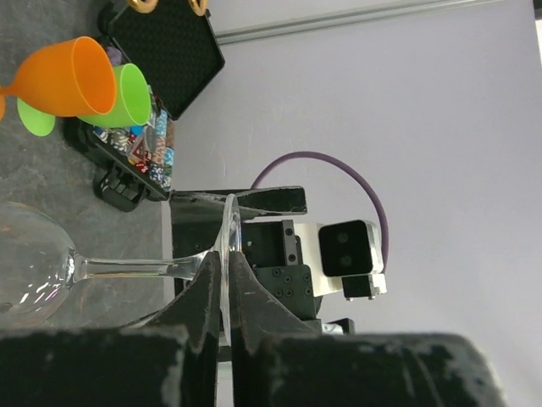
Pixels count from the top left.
* **L/R of the green cup w.r.t. gripper:** left
* **forward gripper travel left to the green cup:** 0.312 m
